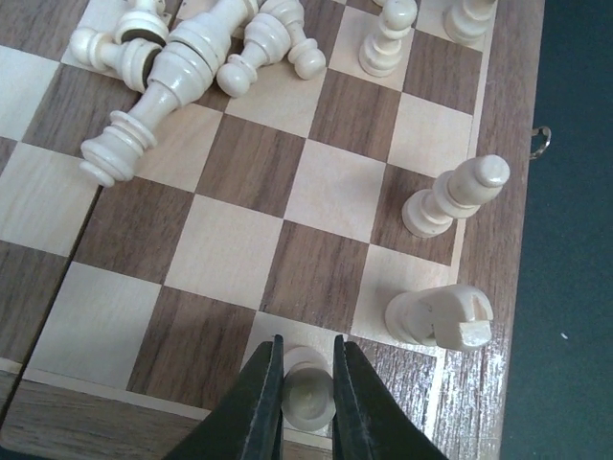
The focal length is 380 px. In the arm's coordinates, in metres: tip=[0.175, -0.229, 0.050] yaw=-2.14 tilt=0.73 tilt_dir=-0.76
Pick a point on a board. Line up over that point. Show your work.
Board: pixel (254, 229)
Going straight down, the gripper lands at: (310, 361)
Offset right in the image: about -0.016 m
Offset up in the image: about 0.040 m
Image right, in the arm's axes = (cos(yaw), sin(yaw)) = (cos(-2.14), sin(-2.14)) = (-0.539, -0.842)
Image up, in the arm's axes = (-sin(yaw), cos(yaw)) = (0.842, -0.539)
Move = offset right * image right + offset up * image up = -0.016 * (-0.539, -0.842) + 0.040 * (0.842, -0.539) = (0.042, -0.008) m
Target = tip + move = (0.175, -0.229) + (0.042, -0.008) = (0.217, -0.237) m
Distance to move = sqrt(0.042^2 + (-0.008)^2) = 0.043 m
Lined up before the move (within 0.02 m)? 0.043 >= 0.02, so no
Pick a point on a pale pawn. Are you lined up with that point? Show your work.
Pale pawn: pixel (266, 37)
Going straight down, the gripper lands at: (310, 361)
Offset right in the image: about -0.015 m
Offset up in the image: about 0.101 m
Image right, in the arm's axes = (cos(yaw), sin(yaw)) = (cos(-2.14), sin(-2.14)) = (-0.539, -0.842)
Image up, in the arm's axes = (-sin(yaw), cos(yaw)) = (0.842, -0.539)
Move = offset right * image right + offset up * image up = -0.015 * (-0.539, -0.842) + 0.101 * (0.842, -0.539) = (0.093, -0.042) m
Target = tip + move = (0.175, -0.229) + (0.093, -0.042) = (0.268, -0.271) m
Distance to move = sqrt(0.093^2 + (-0.042)^2) = 0.102 m
Lined up (within 0.02 m)? 0.102 >= 0.02, so no
